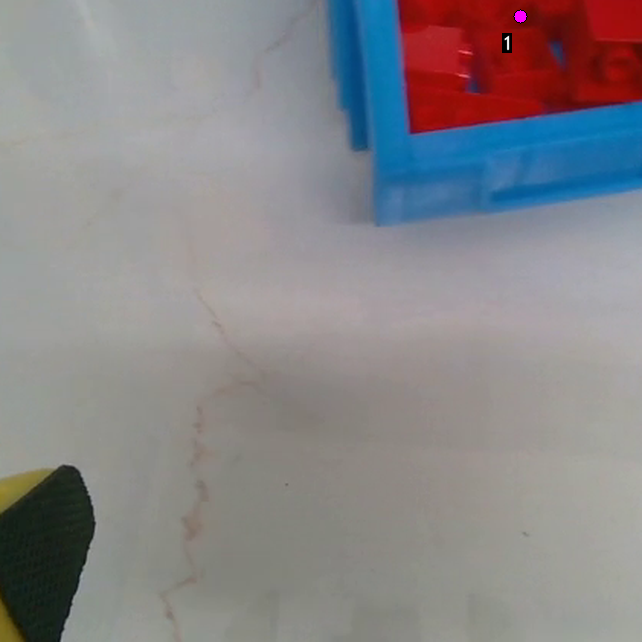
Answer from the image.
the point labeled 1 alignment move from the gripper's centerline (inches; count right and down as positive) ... 2.8, -2.4
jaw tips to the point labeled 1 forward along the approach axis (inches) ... 10.0
